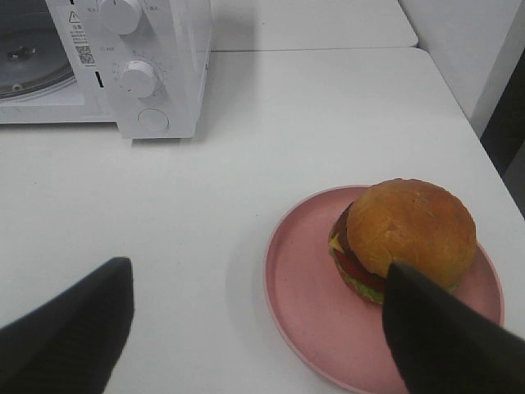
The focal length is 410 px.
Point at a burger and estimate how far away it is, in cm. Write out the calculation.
Pixel: (404, 238)
Endpoints: (331, 252), (475, 225)
Apparent size = √((475 − 331)² + (252 − 225)²) = 147 px
Physical size ≈ 11.9 cm
Depth = focal length × physical size / apparent size = 410 × 11.9 / 147 = 33.2 cm
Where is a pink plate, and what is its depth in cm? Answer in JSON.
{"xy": [308, 304], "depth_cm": 36.0}
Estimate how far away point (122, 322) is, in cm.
11.0
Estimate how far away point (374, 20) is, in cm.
75.4
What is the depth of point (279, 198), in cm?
46.0
